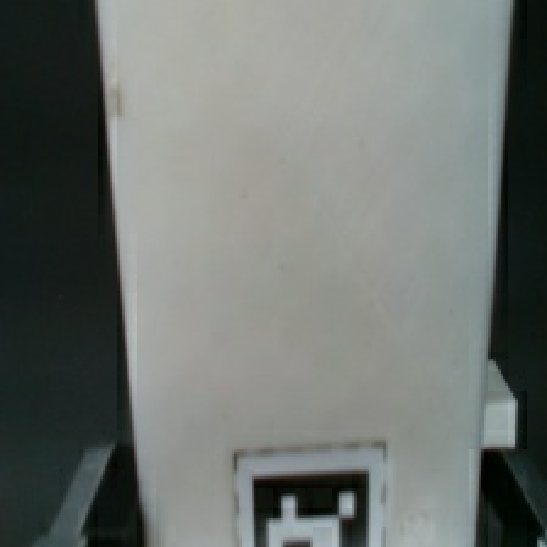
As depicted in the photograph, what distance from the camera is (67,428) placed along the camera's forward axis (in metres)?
0.273

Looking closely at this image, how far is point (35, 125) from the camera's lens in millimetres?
238

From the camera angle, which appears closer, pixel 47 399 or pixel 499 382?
pixel 499 382

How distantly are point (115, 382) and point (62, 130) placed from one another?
0.318ft

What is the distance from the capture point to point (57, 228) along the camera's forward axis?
248 millimetres

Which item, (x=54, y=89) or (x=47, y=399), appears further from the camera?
(x=47, y=399)

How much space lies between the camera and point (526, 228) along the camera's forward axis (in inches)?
8.66

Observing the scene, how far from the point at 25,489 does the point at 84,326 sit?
96mm

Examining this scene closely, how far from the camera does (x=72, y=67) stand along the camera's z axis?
0.229 metres

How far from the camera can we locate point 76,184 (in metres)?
0.241

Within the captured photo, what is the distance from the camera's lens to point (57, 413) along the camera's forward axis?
0.272m

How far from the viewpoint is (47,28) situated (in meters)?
0.227

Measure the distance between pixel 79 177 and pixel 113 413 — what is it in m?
0.093

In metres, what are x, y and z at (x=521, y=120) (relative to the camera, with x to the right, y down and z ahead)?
(0.133, -0.046, 0.211)

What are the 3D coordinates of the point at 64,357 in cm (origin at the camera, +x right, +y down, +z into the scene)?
(-14.5, 3.4, 26.3)

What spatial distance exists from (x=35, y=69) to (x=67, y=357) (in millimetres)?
106

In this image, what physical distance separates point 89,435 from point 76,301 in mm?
56

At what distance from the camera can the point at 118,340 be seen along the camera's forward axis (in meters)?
0.257

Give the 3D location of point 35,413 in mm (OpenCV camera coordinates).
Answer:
(-171, 58, 273)

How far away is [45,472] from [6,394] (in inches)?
1.63
